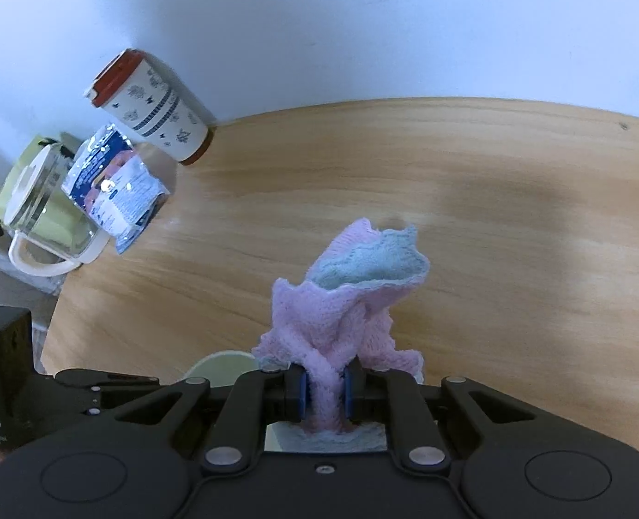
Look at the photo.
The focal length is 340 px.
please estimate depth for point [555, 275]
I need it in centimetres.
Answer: 18.2 centimetres
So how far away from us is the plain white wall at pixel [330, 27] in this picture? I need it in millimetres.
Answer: 256 millimetres
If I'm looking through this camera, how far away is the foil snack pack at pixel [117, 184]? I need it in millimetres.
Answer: 409 millimetres
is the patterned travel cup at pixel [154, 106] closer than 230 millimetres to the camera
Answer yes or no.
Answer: No
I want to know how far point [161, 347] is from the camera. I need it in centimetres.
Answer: 32.9 centimetres
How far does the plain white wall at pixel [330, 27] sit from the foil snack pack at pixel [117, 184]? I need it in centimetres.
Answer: 33.8 centimetres
